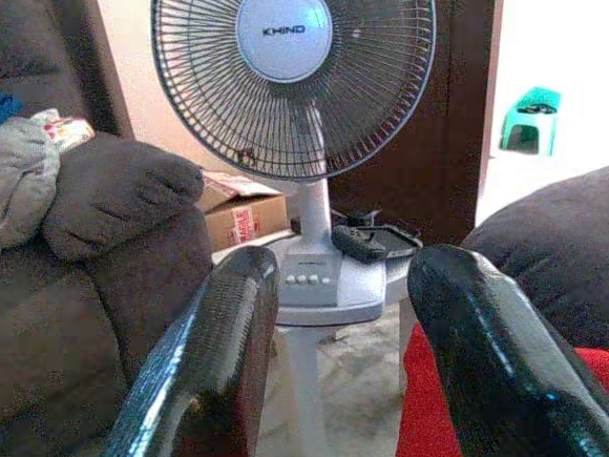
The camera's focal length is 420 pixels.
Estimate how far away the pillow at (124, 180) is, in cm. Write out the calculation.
True span ~ 25.1 cm
Edge pixels: (42, 228), (170, 154)
Span in the image = sqrt((170 - 42)**2 + (228 - 154)**2) = 148 px
Depth = focal length * true span / span in the image = 420 * 25.1 / 148 = 71.2 cm
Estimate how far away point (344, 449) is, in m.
0.842
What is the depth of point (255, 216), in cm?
99.6
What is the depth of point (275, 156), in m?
0.574
